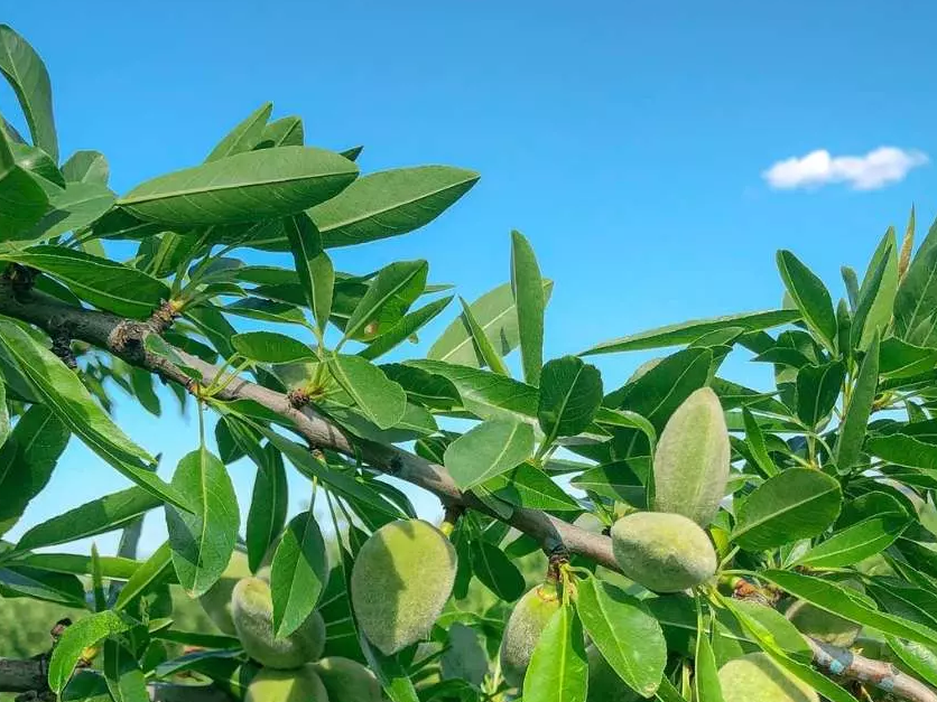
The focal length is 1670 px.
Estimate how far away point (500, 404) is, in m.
0.434
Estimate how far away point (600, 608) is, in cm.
41.6
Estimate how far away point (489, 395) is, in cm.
43.3
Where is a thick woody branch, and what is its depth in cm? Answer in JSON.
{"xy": [912, 692], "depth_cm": 44.2}
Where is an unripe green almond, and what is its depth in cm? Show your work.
Pixel: (693, 458)
Endpoints: (689, 518), (704, 385)
Size in pixels = √((704 − 689)² + (518 − 385)²) = 134 px
True size ≈ 3.3 cm
Distance from the camera = focal length × true size / size in pixels = 1670 × 3.3 / 134 = 41.1 cm
